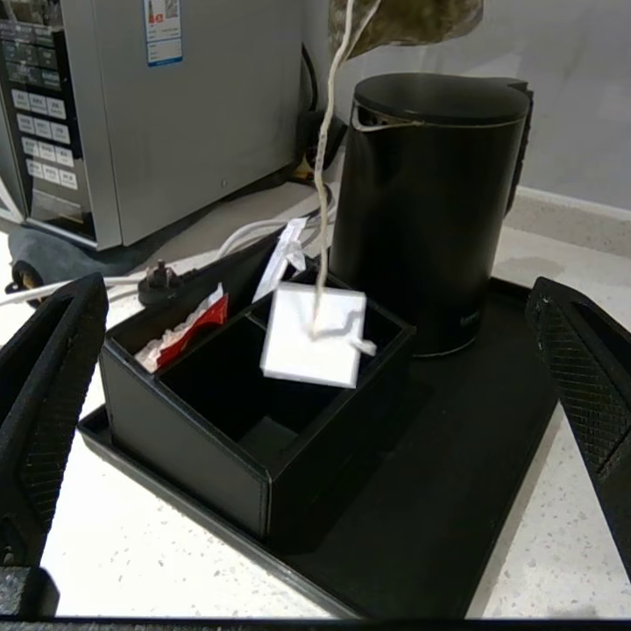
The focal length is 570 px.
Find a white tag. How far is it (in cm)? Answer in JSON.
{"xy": [304, 358], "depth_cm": 31.8}
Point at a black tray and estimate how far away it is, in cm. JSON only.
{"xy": [394, 566], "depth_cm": 29.0}
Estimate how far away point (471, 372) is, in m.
0.42
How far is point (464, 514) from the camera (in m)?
0.32
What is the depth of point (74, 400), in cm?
10.8
